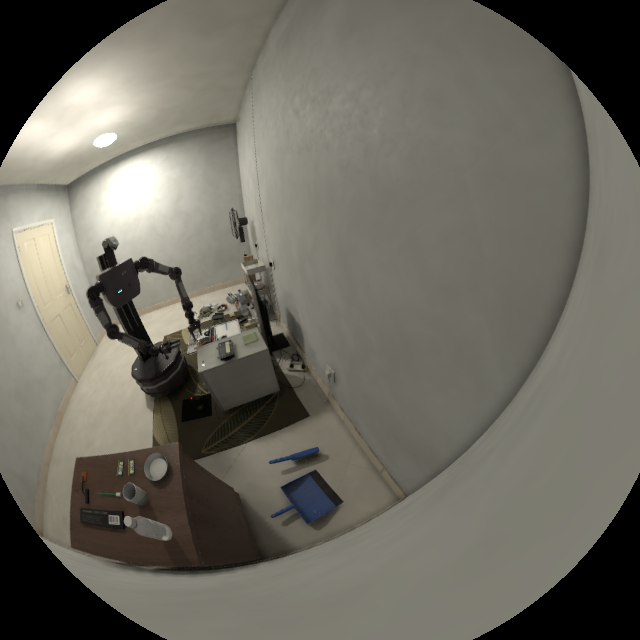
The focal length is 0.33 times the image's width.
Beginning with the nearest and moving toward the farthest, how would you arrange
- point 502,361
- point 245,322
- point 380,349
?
point 502,361, point 380,349, point 245,322

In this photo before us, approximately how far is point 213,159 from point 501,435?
3542mm

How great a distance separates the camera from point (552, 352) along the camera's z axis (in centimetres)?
10.9

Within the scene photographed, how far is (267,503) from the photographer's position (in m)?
0.784

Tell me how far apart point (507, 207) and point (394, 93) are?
1.156 ft

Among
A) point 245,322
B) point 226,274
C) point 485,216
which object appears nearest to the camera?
point 485,216

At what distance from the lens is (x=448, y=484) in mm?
129

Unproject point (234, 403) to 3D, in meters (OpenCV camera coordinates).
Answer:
(-0.583, 0.570, 1.303)

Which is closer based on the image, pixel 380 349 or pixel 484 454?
pixel 484 454

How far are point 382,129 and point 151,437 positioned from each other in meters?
1.999

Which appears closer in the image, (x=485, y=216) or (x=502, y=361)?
(x=485, y=216)

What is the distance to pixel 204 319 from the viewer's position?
7.843 feet

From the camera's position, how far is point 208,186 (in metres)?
2.342

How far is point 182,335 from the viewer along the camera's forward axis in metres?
2.114

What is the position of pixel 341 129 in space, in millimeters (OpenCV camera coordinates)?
(65, -572, 460)

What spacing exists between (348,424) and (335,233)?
3.356 feet

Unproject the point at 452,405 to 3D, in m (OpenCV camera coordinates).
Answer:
(0.322, 0.208, 0.421)

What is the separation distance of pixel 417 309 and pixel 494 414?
11.94 inches

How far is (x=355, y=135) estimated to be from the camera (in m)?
0.427

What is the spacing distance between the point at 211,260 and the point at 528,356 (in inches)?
136.78

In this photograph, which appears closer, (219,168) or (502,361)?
(502,361)

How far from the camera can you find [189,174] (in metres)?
2.117

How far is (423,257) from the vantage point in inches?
16.01
